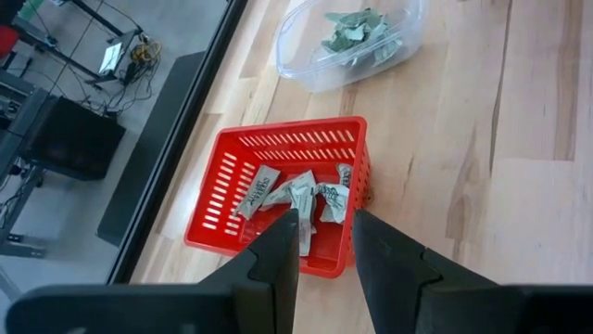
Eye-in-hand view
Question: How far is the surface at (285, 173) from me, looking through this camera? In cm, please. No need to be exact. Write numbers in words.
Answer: Thirty centimetres

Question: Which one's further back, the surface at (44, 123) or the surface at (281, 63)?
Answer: The surface at (44, 123)

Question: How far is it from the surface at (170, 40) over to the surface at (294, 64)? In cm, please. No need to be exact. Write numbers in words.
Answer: Two hundred fifty-seven centimetres

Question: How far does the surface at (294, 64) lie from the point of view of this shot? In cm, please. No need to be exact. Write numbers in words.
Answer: Thirty-six centimetres

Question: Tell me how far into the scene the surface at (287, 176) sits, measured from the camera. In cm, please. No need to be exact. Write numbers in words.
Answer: Thirty centimetres

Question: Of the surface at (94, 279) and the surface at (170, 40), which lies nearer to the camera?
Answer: The surface at (94, 279)

